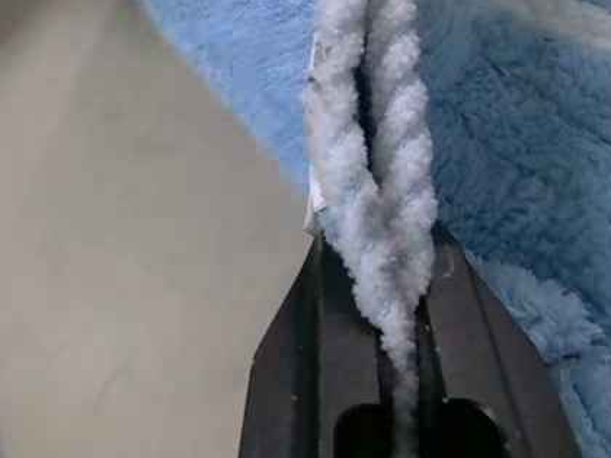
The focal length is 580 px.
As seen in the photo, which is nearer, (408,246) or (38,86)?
(408,246)

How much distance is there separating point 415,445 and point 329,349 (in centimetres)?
1.5

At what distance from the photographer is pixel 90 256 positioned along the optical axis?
18.2 centimetres

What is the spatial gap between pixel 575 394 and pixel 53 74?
207 millimetres

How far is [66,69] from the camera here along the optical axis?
0.21m

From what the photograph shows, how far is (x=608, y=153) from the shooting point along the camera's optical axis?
0.10 meters

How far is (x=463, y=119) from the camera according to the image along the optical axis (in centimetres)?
9.5

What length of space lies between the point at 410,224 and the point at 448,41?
43 millimetres

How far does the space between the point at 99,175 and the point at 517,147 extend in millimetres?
141

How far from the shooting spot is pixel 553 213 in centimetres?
9.1

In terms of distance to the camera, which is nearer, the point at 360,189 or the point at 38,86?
the point at 360,189

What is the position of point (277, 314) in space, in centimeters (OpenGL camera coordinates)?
(-0.3, -1.0, -6.7)

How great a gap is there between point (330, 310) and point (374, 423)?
0.042ft

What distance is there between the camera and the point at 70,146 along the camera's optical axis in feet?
0.66

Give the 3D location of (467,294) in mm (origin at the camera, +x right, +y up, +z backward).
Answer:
(19, -8, -68)

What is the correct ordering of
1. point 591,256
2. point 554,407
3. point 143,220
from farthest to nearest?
point 143,220, point 591,256, point 554,407

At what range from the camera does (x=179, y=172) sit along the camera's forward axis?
17.3 centimetres

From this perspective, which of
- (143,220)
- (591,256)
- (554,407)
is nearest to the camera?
(554,407)

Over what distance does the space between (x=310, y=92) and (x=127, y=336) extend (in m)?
0.12

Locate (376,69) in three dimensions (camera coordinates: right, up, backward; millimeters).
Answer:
(9, 21, -72)

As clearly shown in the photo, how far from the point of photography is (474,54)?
9.8 centimetres

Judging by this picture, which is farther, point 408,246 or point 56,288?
point 56,288

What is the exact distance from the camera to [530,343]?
0.216 ft
